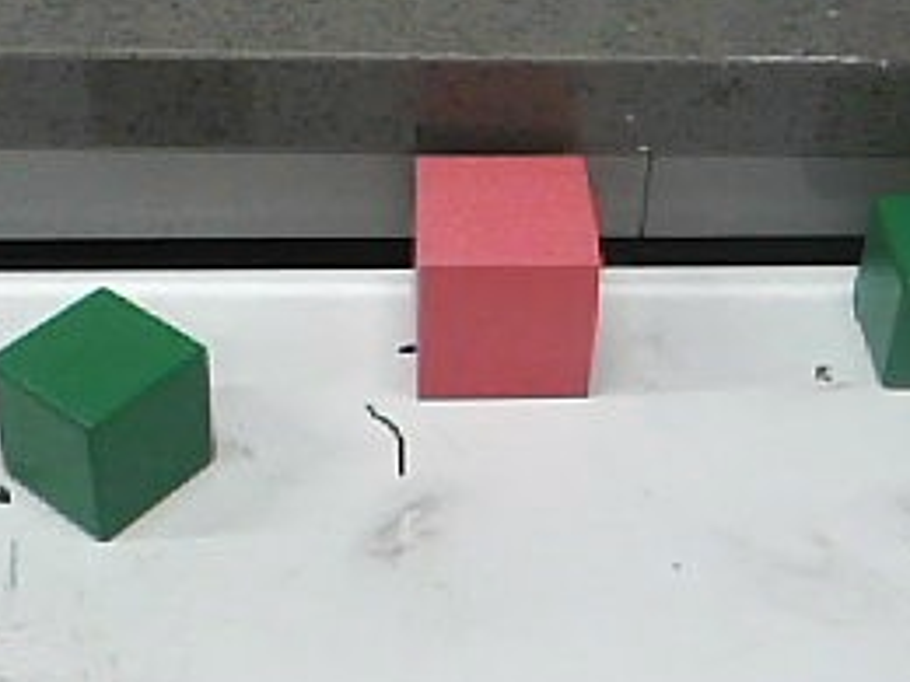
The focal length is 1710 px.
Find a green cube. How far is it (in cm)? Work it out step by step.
Pixel: (99, 393)
Endpoints: (16, 473), (191, 340)
Apparent size = √((191 − 16)² + (473 − 340)²) = 220 px
Actual size ≈ 7.0 cm
Distance from the camera = focal length × actual size ÷ apparent size = 1710 × 7.0 ÷ 220 = 54.4 cm
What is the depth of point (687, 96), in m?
0.60
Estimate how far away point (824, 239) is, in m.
0.65
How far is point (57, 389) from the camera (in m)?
0.51
